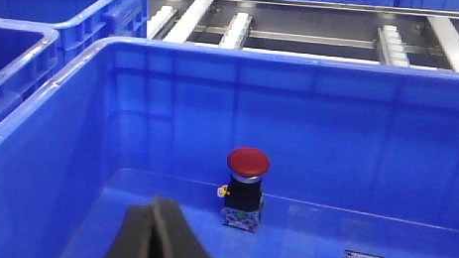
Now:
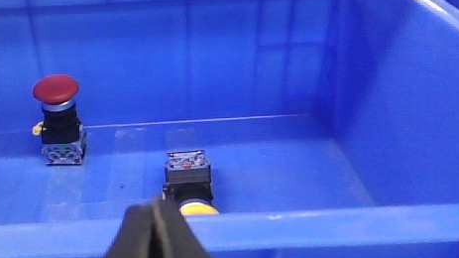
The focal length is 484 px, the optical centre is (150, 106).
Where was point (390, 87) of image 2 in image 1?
out of view
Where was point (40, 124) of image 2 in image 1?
[224, 187]
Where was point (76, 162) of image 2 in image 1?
[250, 229]
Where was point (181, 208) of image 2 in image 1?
out of view
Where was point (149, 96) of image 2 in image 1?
[330, 181]
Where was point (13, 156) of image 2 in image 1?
[193, 206]
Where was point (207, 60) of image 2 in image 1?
[401, 162]
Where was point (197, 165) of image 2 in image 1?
out of view
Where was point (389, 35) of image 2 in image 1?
out of view
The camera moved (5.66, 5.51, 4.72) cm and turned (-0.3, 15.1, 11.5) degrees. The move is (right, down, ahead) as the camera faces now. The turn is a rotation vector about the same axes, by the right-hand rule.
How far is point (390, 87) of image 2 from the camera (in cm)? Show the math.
Same point in image 1: out of view, so can't triangulate
Depth by eye ≈ 33.1 cm
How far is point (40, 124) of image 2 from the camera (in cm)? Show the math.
Same point in image 1: (224, 187)
Lens distortion: small
Corrected for the turn = (224, 187) rotated by (0.3, -15.1, -11.5) degrees = (111, 180)
Parallax in x = 111 - 40 = 71 px
Pixels from centre = 111 - 150 = -39 px
Depth = (focal length * move right - pixels from centre * move ahead) / parallax = (484 * 5.66 - (-39) * 4.72) / 71 = (2739.44 - (-184.08)) / 71 = 2923.52 / 71 = 41.2 cm
